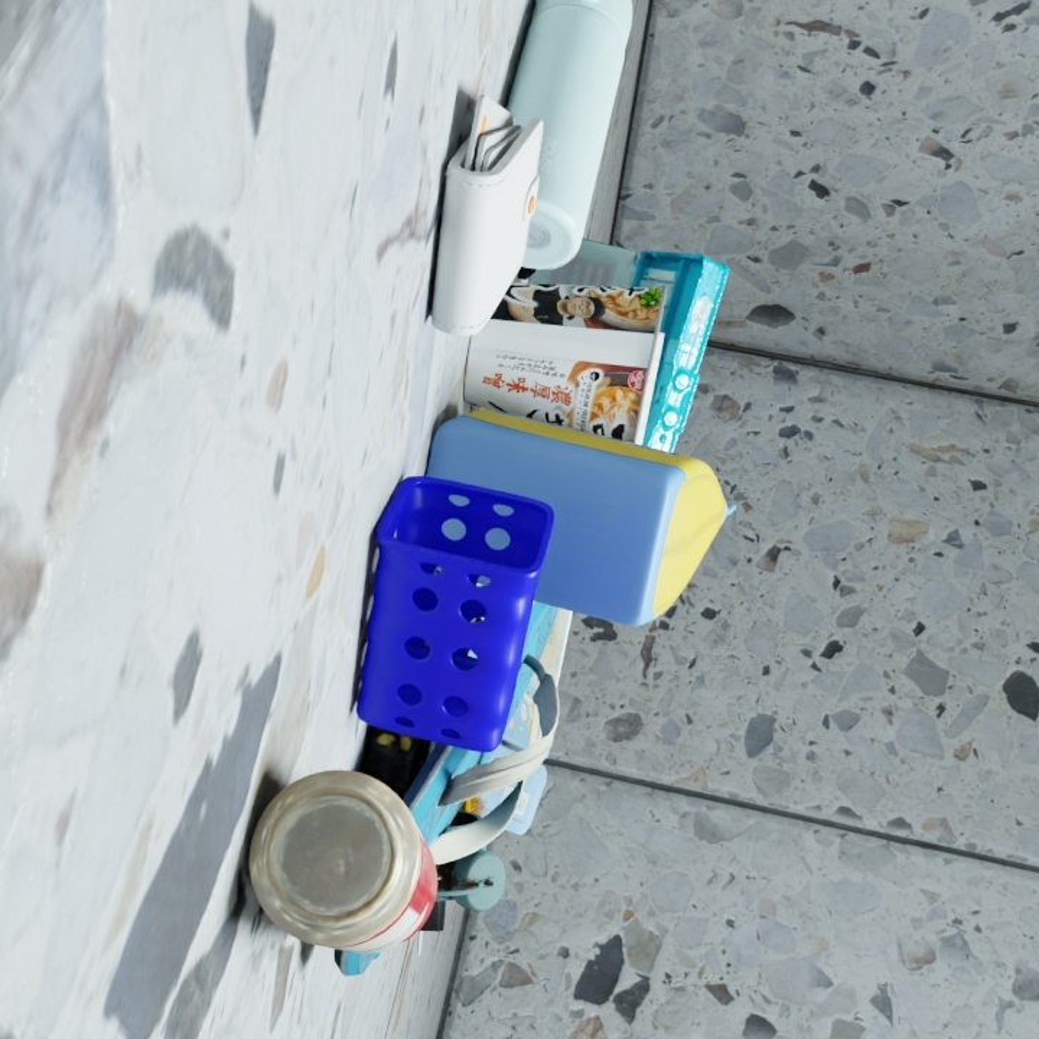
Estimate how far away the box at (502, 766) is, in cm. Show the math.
Opposite edges: (553, 673), (485, 817)
Real size parallel to the image plane ≈ 12.2 cm
Size in the image = sqrt((553 - 485)^2 + (817 - 673)^2) = 159 px
Focal length ≈ 1320 px
Distance from the camera = focal length * real size / size in the image = 1320 * 12.2 / 159 = 101.3 cm
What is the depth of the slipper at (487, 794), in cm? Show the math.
Opposite edges: (555, 609), (434, 908)
Real size parallel to the image plane ≈ 19.3 cm
Size in the image = sqrt((555 - 434)^2 + (908 - 609)^2) = 323 px
Distance from the camera = focal length * real size / size in the image = 1320 * 19.3 / 323 = 78.9 cm
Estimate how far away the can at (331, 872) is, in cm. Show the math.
Opposite edges: (247, 862), (435, 862)
Real size parallel to the image plane ≈ 8.2 cm
Size in the image = 435 - 247 = 188 px
Distance from the camera = focal length * real size / size in the image = 1320 * 8.2 / 188 = 57.6 cm
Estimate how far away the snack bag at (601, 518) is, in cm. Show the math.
Opposite edges: (425, 470), (714, 537)
Real size parallel to the image plane ≈ 19.5 cm
Size in the image = sqrt((714 - 425)^2 + (537 - 470)^2) = 297 px
Distance from the camera = focal length * real size / size in the image = 1320 * 19.5 / 297 = 86.7 cm
